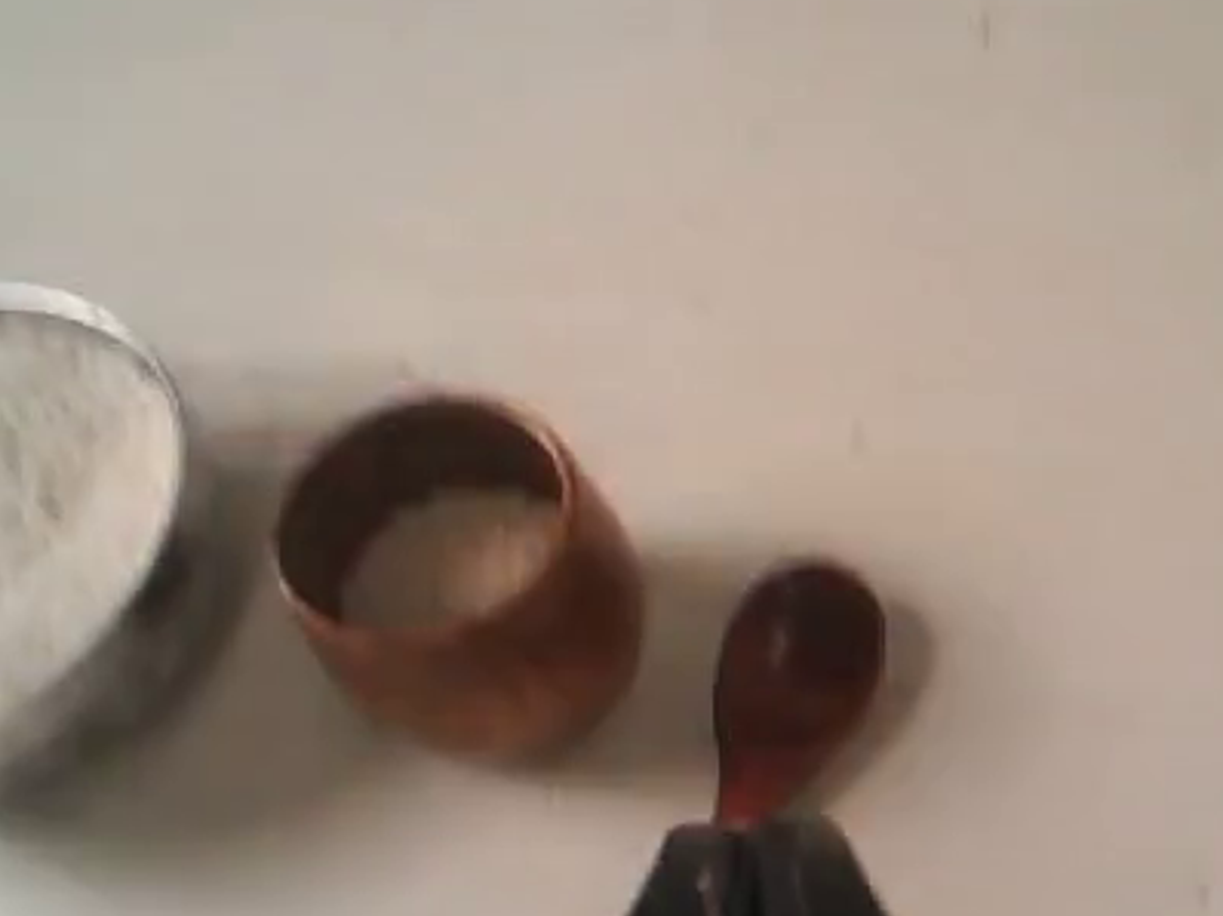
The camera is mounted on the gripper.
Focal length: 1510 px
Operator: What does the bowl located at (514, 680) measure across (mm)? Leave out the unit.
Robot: 68
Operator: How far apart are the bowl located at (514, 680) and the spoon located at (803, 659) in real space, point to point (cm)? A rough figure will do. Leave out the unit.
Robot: 7
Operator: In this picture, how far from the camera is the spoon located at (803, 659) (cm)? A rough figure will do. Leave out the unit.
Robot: 36
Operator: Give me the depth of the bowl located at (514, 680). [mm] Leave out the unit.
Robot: 319
